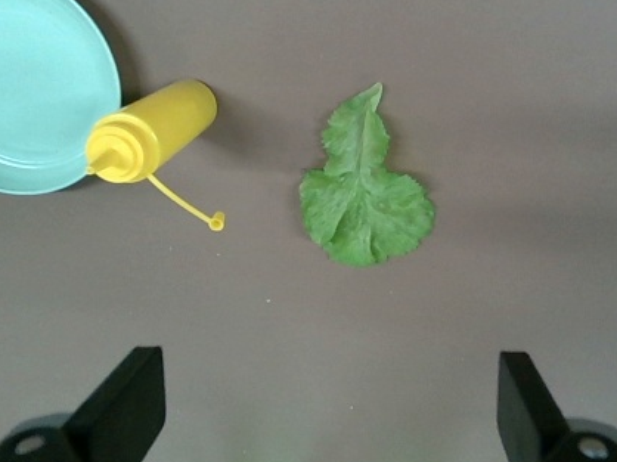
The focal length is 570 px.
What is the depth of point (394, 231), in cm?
52.8
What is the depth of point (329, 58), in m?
0.487
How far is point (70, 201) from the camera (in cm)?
53.4
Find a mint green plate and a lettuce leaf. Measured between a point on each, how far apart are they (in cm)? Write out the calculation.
Mint green plate: at (8, 73), depth ≈ 49.1 cm
Lettuce leaf: at (368, 213), depth ≈ 52.1 cm
Offset across the image ≈ 33.6 cm
Depth offset = 52.1 - 49.1 = 3.0 cm
Distance = √(offset across the image² + depth offset²) = √(33.6² + 3.0²) = 33.7 cm
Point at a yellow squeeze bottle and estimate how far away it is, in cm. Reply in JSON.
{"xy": [136, 139], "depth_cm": 35.8}
